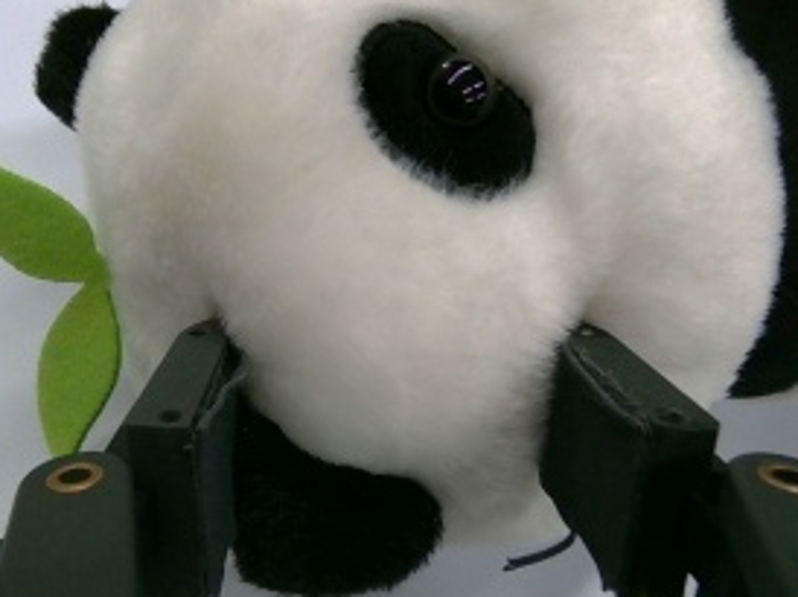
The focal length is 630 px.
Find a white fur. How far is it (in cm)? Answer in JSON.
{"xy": [400, 295], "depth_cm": 10.8}
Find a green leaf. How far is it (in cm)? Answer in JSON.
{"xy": [80, 356], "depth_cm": 14.3}
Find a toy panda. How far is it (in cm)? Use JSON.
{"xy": [417, 173], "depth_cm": 10.7}
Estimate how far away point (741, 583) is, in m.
0.064
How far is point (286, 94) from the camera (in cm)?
10.6
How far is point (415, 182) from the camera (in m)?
0.107
